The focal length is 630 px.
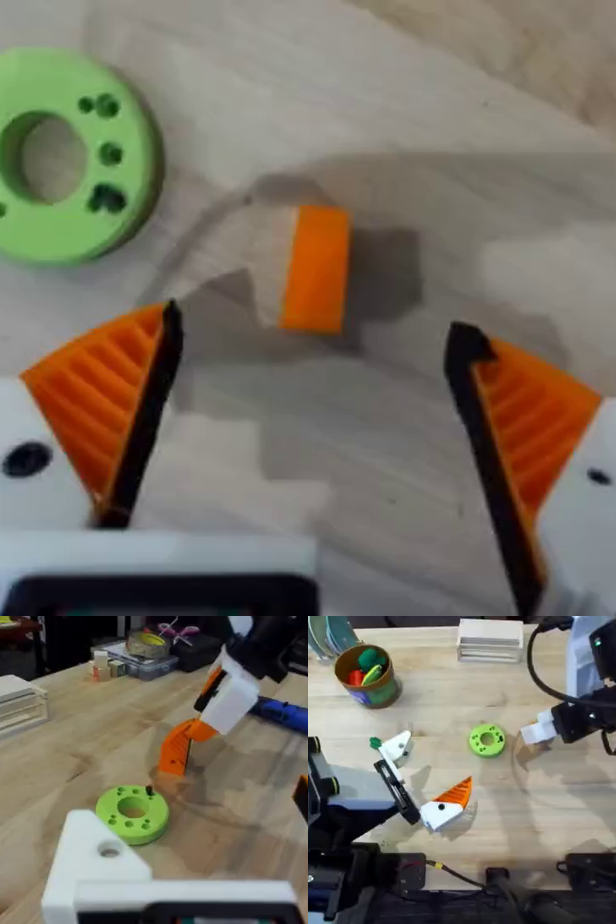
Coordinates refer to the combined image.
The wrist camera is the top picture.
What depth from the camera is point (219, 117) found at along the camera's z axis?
10.75 inches

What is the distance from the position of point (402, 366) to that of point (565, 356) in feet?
0.246

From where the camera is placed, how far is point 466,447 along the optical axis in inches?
11.67

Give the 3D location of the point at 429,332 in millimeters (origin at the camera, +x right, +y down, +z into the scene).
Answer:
(55, 11, 288)

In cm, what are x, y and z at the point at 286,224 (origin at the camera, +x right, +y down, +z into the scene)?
(-1.0, -3.7, 28.1)

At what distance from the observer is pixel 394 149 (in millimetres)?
275

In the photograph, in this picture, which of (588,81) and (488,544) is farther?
(488,544)

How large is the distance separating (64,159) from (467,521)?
0.823ft

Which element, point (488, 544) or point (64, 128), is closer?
point (64, 128)

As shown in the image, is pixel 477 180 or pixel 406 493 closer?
pixel 477 180

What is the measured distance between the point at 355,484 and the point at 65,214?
0.179 meters

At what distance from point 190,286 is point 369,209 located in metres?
0.088

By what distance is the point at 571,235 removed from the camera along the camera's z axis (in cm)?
28.0

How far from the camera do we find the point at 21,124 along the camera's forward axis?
26.1 centimetres

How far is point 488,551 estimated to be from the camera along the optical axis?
0.305 m

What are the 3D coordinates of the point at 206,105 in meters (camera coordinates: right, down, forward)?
(-0.044, -0.089, 0.272)

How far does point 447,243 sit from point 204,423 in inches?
5.50

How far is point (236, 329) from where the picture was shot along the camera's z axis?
28.8 cm

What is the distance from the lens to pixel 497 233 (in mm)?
280

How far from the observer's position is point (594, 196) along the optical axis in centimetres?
27.7

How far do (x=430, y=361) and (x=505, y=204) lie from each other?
0.258 feet
